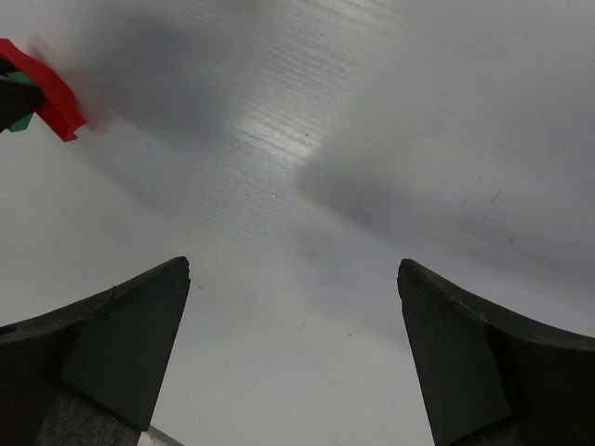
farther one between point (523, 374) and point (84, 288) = point (84, 288)
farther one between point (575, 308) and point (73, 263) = point (73, 263)
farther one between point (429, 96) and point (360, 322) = point (360, 322)
